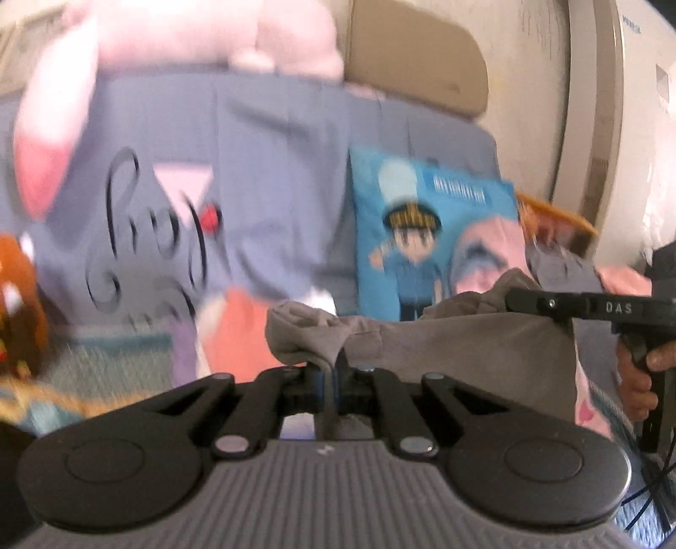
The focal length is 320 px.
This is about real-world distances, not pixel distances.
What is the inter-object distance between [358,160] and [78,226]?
1.614 feet

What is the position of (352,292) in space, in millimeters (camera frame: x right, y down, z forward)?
(51, 29, 565)

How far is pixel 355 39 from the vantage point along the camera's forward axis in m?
0.48

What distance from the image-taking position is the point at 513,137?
0.83m

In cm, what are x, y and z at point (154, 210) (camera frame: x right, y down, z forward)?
(-26.7, -10.4, 44.0)

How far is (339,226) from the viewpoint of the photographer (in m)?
0.54

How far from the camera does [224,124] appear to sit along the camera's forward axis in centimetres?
44.5

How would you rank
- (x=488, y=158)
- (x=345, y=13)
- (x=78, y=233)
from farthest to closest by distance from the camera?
(x=488, y=158)
(x=345, y=13)
(x=78, y=233)

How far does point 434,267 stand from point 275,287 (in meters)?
0.26

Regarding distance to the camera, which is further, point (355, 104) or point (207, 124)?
point (355, 104)

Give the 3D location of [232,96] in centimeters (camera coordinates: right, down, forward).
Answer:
(-14.8, -29.1, 43.7)

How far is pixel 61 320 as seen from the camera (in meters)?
0.40

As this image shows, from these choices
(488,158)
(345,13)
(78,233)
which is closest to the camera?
(78,233)

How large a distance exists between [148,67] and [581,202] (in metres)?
1.22

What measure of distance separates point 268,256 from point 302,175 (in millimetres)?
147

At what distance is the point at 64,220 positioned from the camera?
38.4 centimetres

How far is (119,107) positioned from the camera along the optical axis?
1.240 feet

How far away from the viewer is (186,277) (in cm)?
47.7

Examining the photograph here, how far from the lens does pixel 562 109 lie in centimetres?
82.7

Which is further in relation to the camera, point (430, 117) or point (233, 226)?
point (430, 117)

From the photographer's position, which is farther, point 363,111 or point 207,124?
point 363,111

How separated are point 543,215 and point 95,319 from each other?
1014 millimetres

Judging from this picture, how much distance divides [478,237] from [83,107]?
0.64 m
